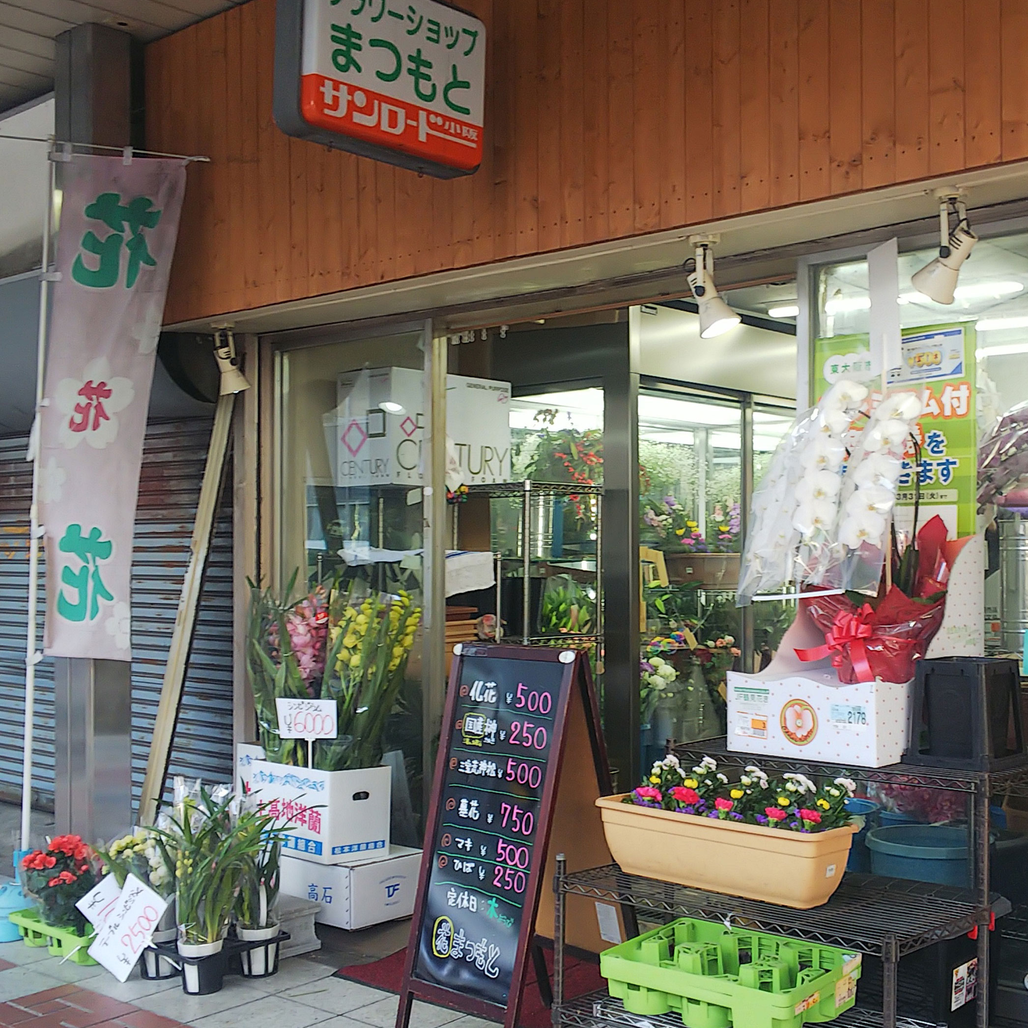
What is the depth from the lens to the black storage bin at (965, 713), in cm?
326.2
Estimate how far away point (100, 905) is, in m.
4.453
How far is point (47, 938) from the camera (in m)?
4.641
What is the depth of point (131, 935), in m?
4.289
